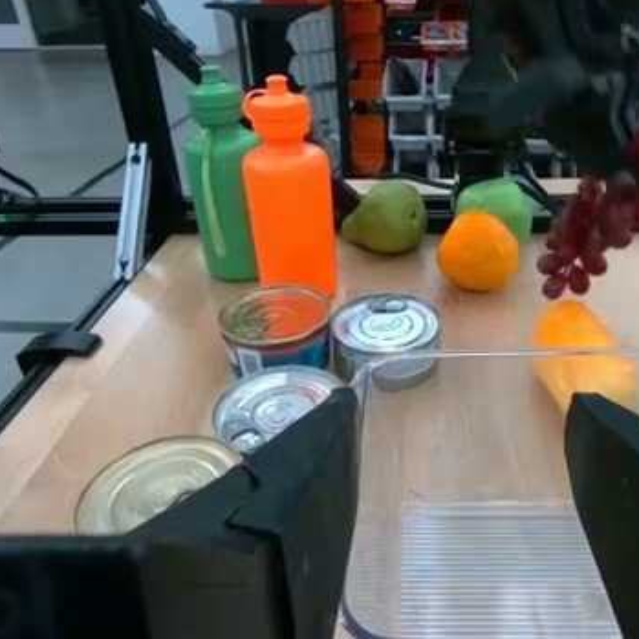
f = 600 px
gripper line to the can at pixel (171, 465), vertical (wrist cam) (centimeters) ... 13.2 down
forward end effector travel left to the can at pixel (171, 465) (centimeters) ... 17.3
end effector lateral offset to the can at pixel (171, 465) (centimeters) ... 13.6 to the left
